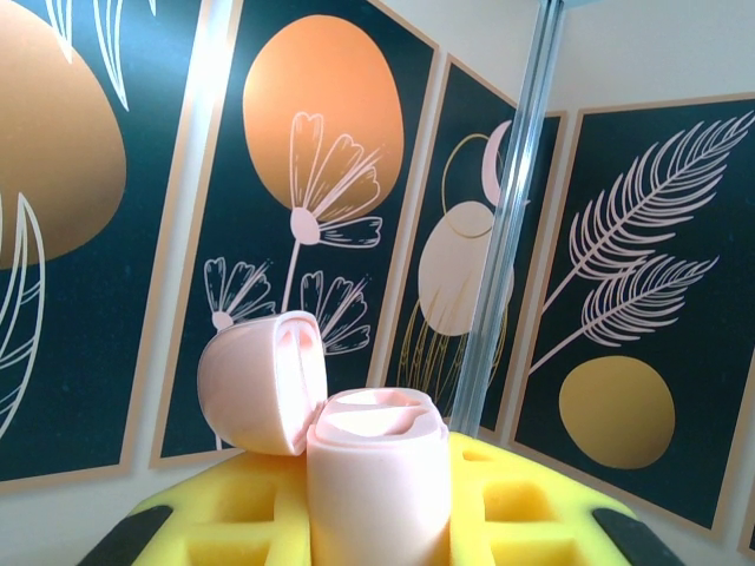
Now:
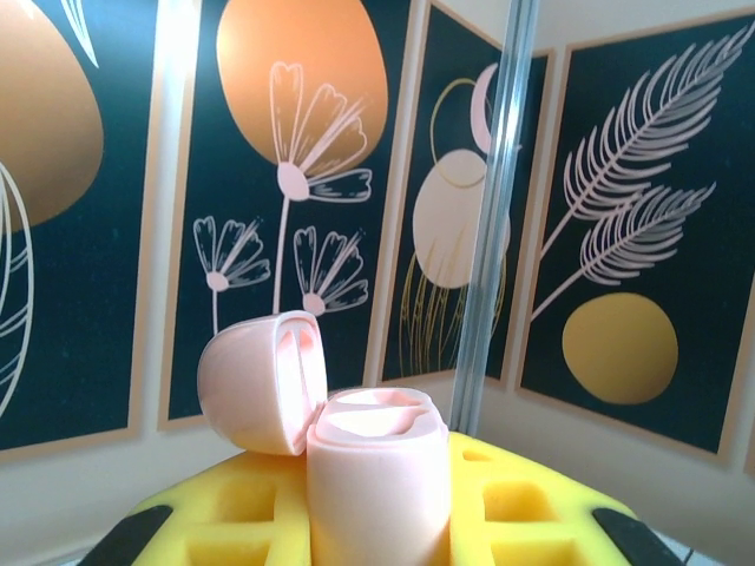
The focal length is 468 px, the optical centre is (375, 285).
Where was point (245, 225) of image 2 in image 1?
[255, 267]
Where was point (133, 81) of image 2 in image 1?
[161, 125]
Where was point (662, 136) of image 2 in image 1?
[668, 205]
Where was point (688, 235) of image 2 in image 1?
[689, 304]
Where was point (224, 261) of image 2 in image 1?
[231, 301]
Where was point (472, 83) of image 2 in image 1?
[485, 138]
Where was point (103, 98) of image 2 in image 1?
[129, 140]
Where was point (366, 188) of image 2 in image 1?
[375, 235]
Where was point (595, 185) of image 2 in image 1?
[600, 247]
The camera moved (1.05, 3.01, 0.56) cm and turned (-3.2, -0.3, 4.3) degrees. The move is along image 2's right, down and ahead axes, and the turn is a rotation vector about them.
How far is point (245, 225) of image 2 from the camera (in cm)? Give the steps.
Match in image 1: (255, 267)
Lens distortion: small
Corrected for the turn = (255, 267) rotated by (3.2, 0.3, -4.3) degrees = (255, 250)
Parallax in y = 250 - 225 = 25 px
Pixels from centre = 250 - 285 = -35 px
Depth = (focal length * move down - pixels from centre * move ahead) / parallax = (468 * 3.01 - (-35) * 0.56) / 25 = (1408.68 - (-19.6)) / 25 = 1428.28 / 25 = 57.1 cm
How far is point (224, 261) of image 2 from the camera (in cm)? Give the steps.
Match in image 1: (231, 301)
Lens distortion: small
Corrected for the turn = (231, 301) rotated by (3.2, 0.3, -4.3) degrees = (234, 286)
Parallax in y = 286 - 261 = 25 px
Pixels from centre = 286 - 285 = 1 px
Depth = (focal length * move down - pixels from centre * move ahead) / parallax = (468 * 3.01 - 1 * 0.56) / 25 = (1408.68 - 0.56) / 25 = 1408.12 / 25 = 56.3 cm
